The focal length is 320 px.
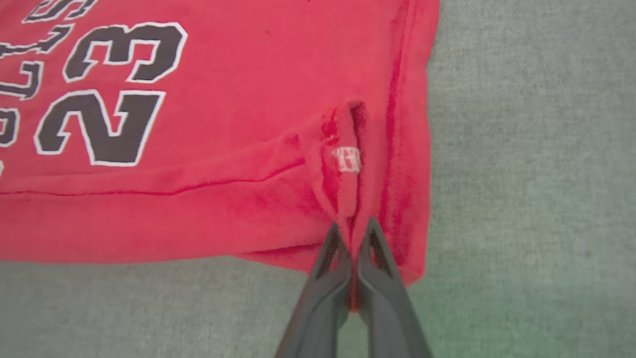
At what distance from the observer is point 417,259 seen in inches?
4.80

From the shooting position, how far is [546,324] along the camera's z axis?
0.359 ft

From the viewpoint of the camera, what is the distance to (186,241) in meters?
0.152

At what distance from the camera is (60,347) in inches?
6.45

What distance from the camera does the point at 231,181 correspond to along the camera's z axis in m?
0.150

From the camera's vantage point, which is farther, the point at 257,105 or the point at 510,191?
the point at 257,105

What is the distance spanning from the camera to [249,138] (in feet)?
0.518

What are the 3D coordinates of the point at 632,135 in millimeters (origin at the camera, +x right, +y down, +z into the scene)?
(127, -18, 118)

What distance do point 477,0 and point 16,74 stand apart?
27.9 cm

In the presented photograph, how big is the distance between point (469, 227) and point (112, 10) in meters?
0.247

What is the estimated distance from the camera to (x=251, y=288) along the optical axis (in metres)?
0.142

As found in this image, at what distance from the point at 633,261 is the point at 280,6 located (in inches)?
7.82

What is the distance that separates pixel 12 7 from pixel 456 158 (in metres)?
0.335

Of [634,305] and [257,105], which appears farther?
[257,105]

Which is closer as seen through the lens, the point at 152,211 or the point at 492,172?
the point at 492,172

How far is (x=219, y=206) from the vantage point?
0.493ft

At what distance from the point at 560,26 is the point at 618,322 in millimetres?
128

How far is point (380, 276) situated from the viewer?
0.256ft

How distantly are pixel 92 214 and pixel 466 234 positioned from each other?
173mm

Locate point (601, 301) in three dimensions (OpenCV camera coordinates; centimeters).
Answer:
(10.1, 4.4, 10.6)

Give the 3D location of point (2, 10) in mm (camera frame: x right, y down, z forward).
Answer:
(-239, -128, 248)
